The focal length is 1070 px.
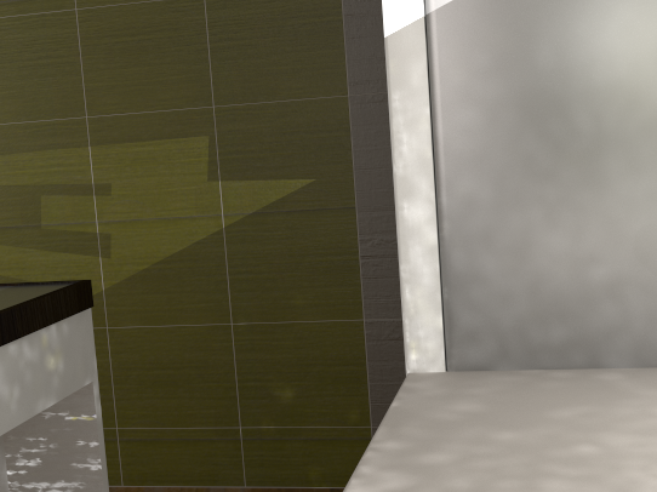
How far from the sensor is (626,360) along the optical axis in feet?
4.19

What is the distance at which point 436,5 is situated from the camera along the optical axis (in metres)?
1.27

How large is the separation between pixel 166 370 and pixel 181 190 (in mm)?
718

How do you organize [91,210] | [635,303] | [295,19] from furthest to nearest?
1. [91,210]
2. [295,19]
3. [635,303]

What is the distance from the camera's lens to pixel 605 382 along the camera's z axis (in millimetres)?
1221

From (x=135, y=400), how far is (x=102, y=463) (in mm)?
2227

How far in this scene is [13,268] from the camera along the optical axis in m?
4.32

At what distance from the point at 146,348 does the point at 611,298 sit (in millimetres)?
3176

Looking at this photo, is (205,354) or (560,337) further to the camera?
(205,354)

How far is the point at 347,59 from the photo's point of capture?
12.9ft

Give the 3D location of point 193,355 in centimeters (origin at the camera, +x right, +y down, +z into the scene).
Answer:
(-53, 43, 421)

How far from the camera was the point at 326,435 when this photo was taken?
4.14 metres

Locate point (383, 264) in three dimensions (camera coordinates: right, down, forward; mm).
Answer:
(205, 70, 4014)

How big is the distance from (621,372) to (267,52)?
2.93m

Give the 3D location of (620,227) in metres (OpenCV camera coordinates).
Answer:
(0.34, -0.02, 1.26)

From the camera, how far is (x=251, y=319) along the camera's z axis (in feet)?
13.6

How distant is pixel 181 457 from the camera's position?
4275 millimetres

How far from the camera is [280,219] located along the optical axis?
4.07 metres

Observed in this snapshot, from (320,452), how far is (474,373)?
2.93 metres

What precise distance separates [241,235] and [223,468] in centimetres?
93

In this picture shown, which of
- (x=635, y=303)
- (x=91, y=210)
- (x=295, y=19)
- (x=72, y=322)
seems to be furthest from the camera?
(x=91, y=210)

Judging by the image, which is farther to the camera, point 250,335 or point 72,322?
point 250,335
